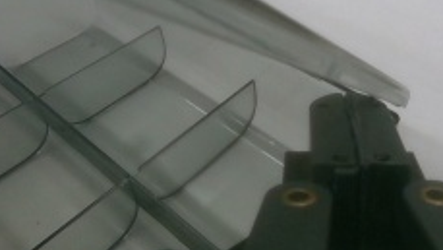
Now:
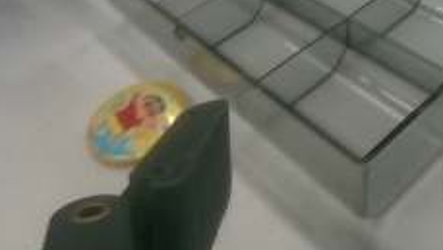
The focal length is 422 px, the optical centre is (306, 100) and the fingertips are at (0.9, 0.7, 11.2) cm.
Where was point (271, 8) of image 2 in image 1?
[58, 139]
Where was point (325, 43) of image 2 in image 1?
[116, 197]
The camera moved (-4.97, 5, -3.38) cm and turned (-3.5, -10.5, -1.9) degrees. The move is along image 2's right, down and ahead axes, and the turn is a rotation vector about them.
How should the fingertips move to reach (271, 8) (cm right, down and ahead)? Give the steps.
In image 1: (58, 139)
Lens distortion: small
With the camera's turn undone = (58, 139) rotated by (3.5, 10.5, 1.9) degrees = (153, 105)
Parallax in x = 153 − 271 = -118 px
Pixels from centre = 153 − 306 = -153 px
Depth = (focal length × move right − pixels from centre × move ahead) ÷ parallax = (422 × (-4.97) − (-153) × (-3.38)) ÷ (-118) = (-2097.34 − 517.14) ÷ (-118) = -2614.48 ÷ (-118) = 22.2 cm
Right of the camera = (x − centre x) × depth ÷ focal length = (271 − 306) × 22.2 ÷ 422 = -1.8 cm
Down from the camera = (y − centre y) × depth ÷ focal length = (8 − 100) × 22.2 ÷ 422 = -4.8 cm
Offset = (right, down, depth) − fingertips = (-1.8, -4.8, 22.2) − (0.9, 0.7, 11.2) = (-2.7, -5.5, 11.0) cm
Between the fingers? no
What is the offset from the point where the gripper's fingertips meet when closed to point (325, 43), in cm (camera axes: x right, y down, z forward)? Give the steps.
In image 1: (116, 197)
Lens distortion: small
With the camera's turn undone = (116, 197) rotated by (3.5, 10.5, 1.9) degrees = (202, 160)
Parallax in x = 202 − 325 = -123 px
Pixels from centre = 202 − 306 = -104 px
Depth = (focal length × move right − pixels from centre × move ahead) ÷ parallax = (422 × (-4.97) − (-104) × (-3.38)) ÷ (-123) = (-2097.34 − 351.52) ÷ (-123) = -2448.86 ÷ (-123) = 19.9 cm
Right of the camera = (x − centre x) × depth ÷ focal length = (325 − 306) × 19.9 ÷ 422 = 0.9 cm
Down from the camera = (y − centre y) × depth ÷ focal length = (43 − 100) × 19.9 ÷ 422 = -2.7 cm
Offset = (right, down, depth) − fingertips = (0.9, -2.7, 19.9) − (0.9, 0.7, 11.2) = (0.0, -3.4, 8.7) cm
Between the fingers? no
